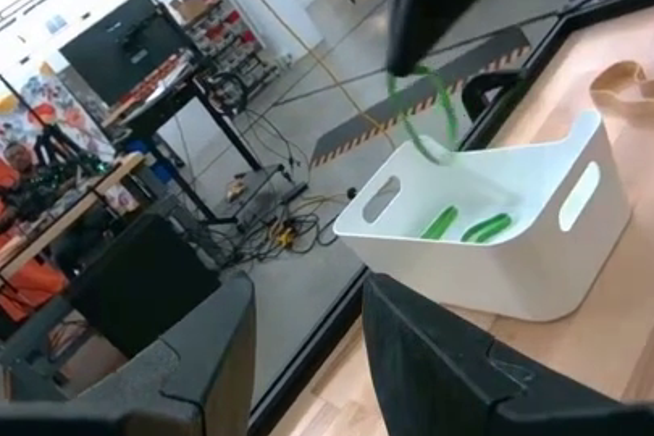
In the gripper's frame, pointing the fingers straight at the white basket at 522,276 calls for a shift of 6.0 inches right and 3.9 inches down.
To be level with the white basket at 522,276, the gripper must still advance 7.7 inches.
